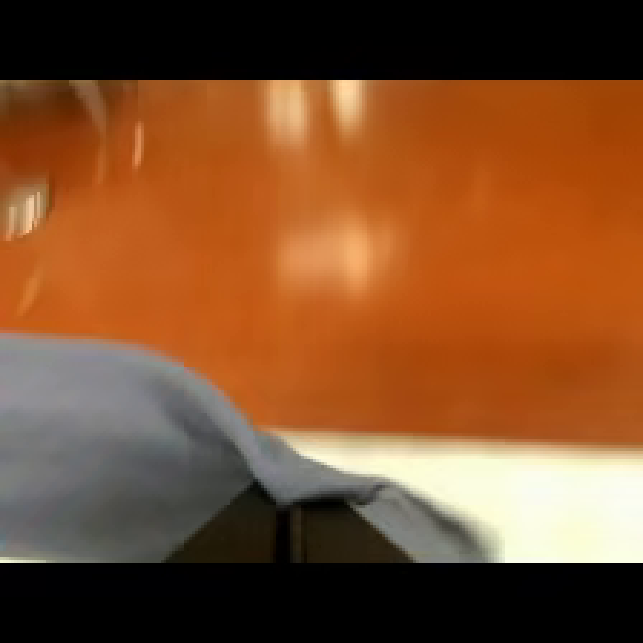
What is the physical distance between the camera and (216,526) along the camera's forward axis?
0.15m

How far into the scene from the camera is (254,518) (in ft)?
0.50

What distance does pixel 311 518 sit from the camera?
0.16 metres
